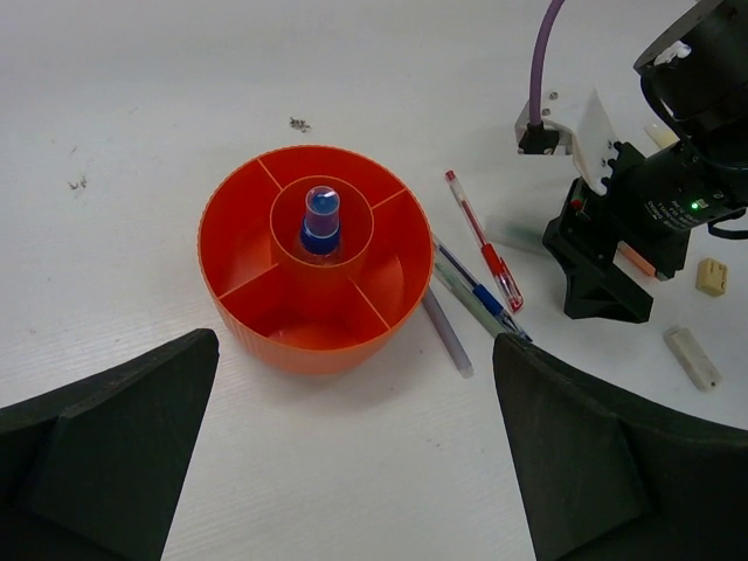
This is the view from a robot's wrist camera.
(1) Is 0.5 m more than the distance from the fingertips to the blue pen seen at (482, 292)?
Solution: Yes.
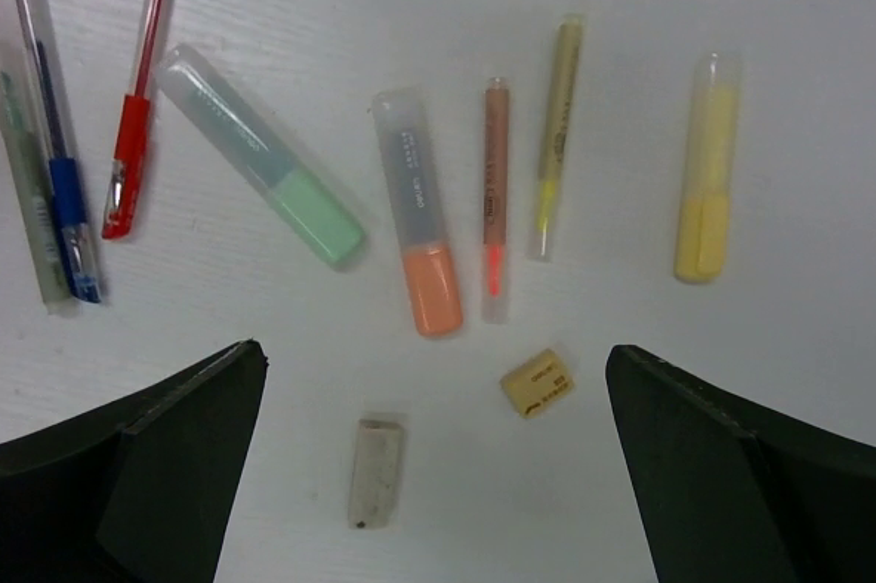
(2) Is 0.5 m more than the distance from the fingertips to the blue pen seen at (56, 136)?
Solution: Yes.
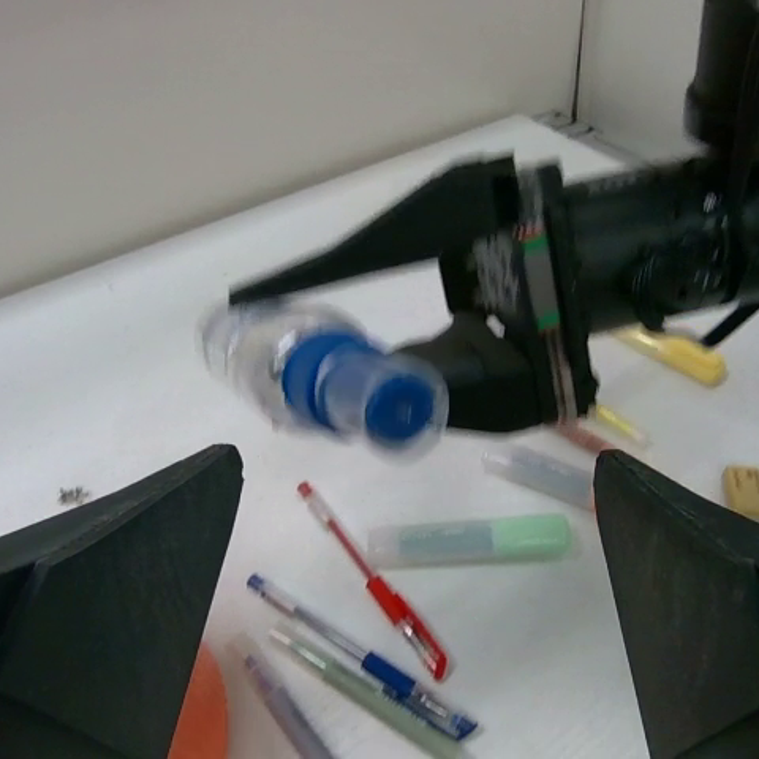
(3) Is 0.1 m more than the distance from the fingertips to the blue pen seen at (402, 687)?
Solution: No.
